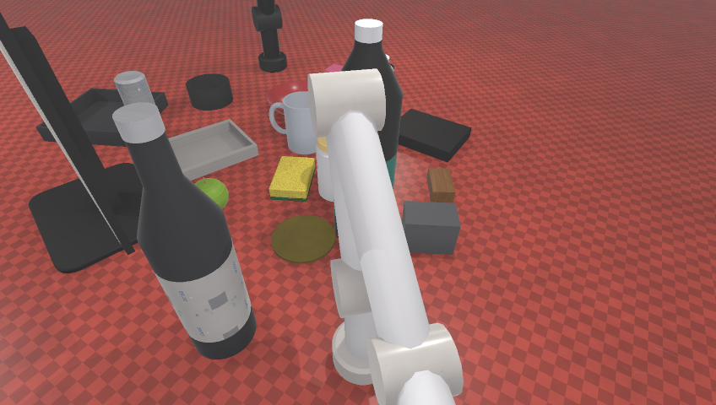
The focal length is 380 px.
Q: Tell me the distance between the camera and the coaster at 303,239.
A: ~58.5 centimetres
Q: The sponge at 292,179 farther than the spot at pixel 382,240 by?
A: ~37.2 centimetres
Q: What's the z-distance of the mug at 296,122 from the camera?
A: ~71.6 centimetres
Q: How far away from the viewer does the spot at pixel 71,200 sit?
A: ~63.3 centimetres
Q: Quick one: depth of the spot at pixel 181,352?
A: ~45.1 centimetres
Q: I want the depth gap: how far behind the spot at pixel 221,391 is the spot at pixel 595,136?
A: ~41.6 centimetres
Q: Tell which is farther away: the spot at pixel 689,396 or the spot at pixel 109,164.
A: The spot at pixel 109,164
